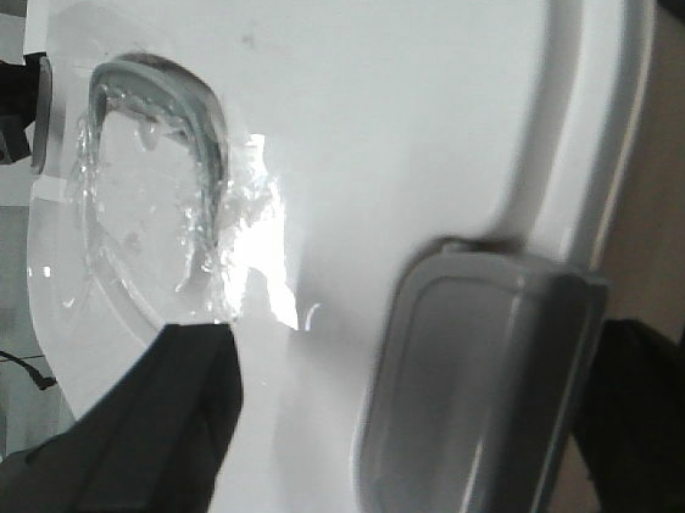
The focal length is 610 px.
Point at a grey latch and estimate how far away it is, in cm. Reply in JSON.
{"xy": [482, 380], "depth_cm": 9.6}
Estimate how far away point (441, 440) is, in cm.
10.1
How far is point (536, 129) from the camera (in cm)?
9.5
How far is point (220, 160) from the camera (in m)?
0.17
